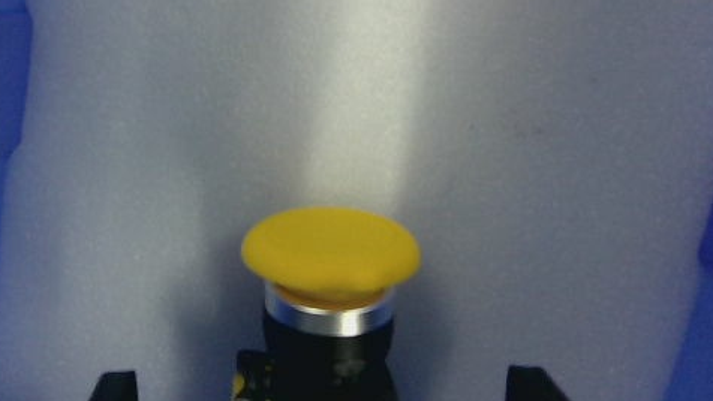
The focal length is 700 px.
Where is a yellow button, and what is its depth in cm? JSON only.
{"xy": [336, 256], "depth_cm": 14.8}
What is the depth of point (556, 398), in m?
0.132
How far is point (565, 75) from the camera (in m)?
0.166
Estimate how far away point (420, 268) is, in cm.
17.6
